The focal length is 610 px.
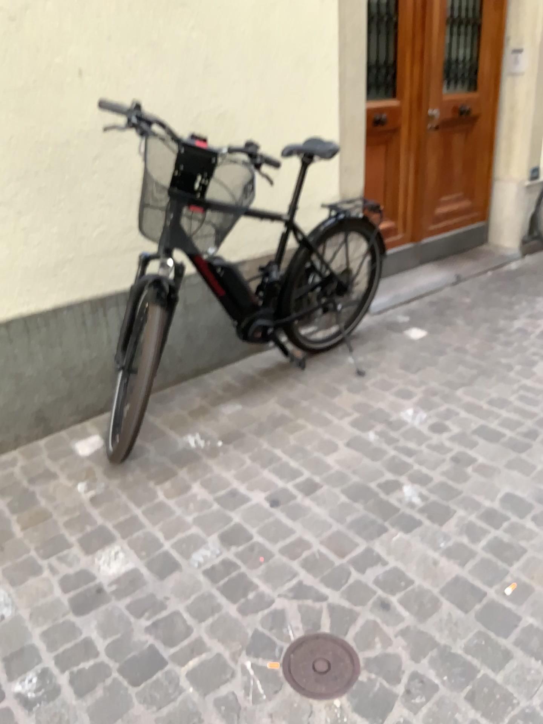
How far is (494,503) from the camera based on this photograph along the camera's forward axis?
201cm

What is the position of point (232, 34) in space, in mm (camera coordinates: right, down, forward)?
(-168, -1347, 2527)

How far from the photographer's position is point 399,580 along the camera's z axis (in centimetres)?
173

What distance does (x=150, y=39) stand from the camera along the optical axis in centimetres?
231

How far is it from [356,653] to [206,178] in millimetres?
1452

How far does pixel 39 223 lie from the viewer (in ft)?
7.39

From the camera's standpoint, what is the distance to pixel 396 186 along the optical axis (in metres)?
3.91

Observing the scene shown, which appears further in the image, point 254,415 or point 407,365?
point 407,365

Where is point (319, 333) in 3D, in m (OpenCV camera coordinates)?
(0.24, -0.14, 3.18)

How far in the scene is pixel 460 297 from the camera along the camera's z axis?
378cm

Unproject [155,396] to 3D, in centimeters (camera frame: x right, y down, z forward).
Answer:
(-52, 16, 270)

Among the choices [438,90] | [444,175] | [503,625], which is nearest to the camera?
[503,625]

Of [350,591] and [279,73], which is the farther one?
[279,73]

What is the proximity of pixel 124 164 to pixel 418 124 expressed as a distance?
2159 millimetres

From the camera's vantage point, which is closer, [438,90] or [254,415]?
[254,415]

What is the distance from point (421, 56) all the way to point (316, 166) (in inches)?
49.1

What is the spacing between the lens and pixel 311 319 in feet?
9.86

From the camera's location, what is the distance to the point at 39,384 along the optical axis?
7.95 feet

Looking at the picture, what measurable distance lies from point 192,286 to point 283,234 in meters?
0.47

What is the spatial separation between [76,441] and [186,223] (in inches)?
41.0

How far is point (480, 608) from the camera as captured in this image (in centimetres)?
163

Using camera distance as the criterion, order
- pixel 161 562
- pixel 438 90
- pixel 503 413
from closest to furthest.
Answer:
pixel 161 562, pixel 503 413, pixel 438 90

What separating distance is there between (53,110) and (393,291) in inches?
92.2
